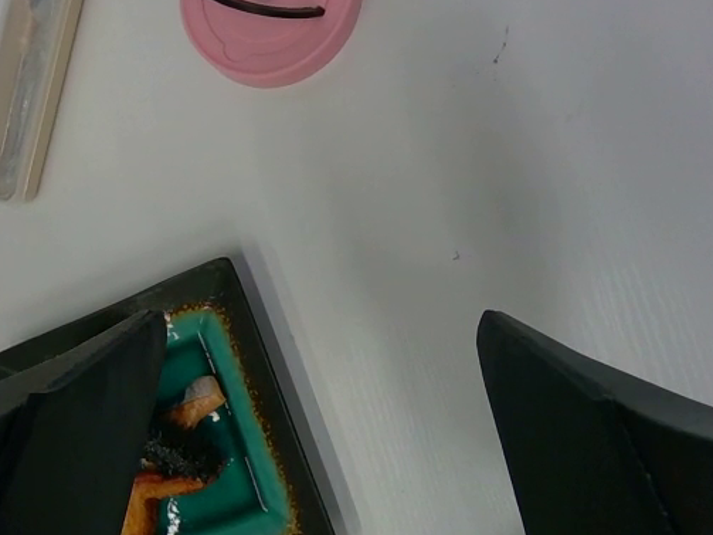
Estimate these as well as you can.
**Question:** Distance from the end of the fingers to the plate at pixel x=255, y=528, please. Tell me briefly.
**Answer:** From the end effector fingertips to the plate at pixel x=255, y=528 it is 0.262 meters.

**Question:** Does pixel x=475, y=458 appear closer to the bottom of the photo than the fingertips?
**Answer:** Yes.

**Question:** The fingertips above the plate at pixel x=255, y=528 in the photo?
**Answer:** Yes.

